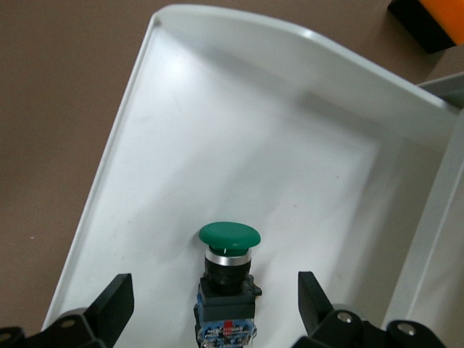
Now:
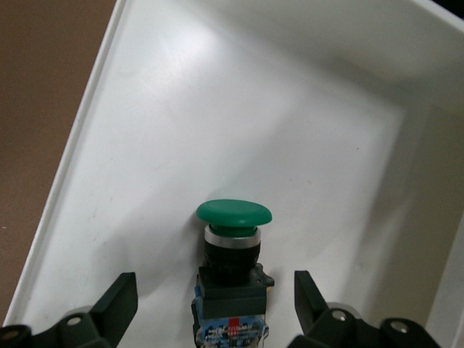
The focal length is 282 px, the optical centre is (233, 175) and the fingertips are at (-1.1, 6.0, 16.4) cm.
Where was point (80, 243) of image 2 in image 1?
[103, 258]
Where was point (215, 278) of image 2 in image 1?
[214, 288]
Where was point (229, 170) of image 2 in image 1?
[226, 197]
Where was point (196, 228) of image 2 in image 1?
[198, 245]
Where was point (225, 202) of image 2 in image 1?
[222, 225]
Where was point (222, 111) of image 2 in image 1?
[220, 147]
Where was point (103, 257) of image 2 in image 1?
[121, 269]
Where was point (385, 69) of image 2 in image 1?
[360, 110]
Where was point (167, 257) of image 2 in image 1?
[174, 269]
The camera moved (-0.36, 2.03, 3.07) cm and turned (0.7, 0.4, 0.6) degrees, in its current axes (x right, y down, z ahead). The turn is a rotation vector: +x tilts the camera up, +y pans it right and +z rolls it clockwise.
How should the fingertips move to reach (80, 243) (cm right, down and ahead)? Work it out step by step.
Same point in image 1: (103, 258)
Lens distortion: small
With the camera's turn undone = (103, 258) rotated by (-0.7, -0.4, -0.6) degrees = (101, 263)
Shift in x = 101 − 80 = 21 px
Pixels from centre = 101 − 233 = -132 px
Depth = (focal length × move right − pixels from centre × move ahead) ÷ shift = (282 × (-0.36) − (-132) × 3.07) ÷ 21 = (-101.52 − (-405.24)) ÷ 21 = 303.72 ÷ 21 = 14.5 cm
Right of the camera ≈ -8.0 cm
Down from the camera ≈ 3.6 cm
From the fingertips = (right, down, depth) − fingertips = (-8.0, 3.6, 14.5) − (-1.1, 6.0, 16.4) = (-6.9, -2.4, -1.9) cm
Is that point where the fingertips would close? no
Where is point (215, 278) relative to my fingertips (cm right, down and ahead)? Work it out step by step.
Same point in image 1: (214, 288)
Lens distortion: small, but the shift is too small to rely on once the turn is undone
Depth by eye ≈ 14.0 cm
Right of the camera = (x − centre x) × depth ÷ focal length = (215 − 233) × 14.0 ÷ 282 = -0.9 cm
Down from the camera = (y − centre y) × depth ÷ focal length = (278 − 175) × 14.0 ÷ 282 = 5.1 cm
From the fingertips = (right, down, depth) − fingertips = (-0.9, 5.1, 14.0) − (-1.1, 6.0, 16.4) = (0.2, -0.9, -2.4) cm
Is that point where the fingertips would close? maybe
